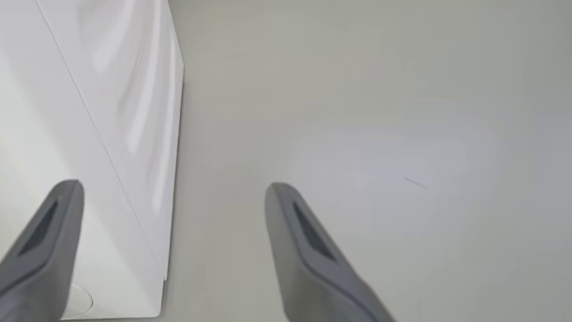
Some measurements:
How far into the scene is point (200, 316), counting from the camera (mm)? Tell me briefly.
It's about 394 mm away.
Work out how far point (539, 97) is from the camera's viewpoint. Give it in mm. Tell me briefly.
About 523 mm from the camera.
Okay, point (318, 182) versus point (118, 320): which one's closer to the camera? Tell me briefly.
Looks like point (118, 320).
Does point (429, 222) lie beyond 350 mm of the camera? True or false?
True
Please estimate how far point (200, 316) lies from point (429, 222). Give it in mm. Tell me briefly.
It's about 211 mm.
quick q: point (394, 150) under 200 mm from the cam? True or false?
False
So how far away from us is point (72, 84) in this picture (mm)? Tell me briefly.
Point (72, 84) sits about 226 mm away.
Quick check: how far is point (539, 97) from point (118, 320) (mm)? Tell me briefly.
457 mm or so.
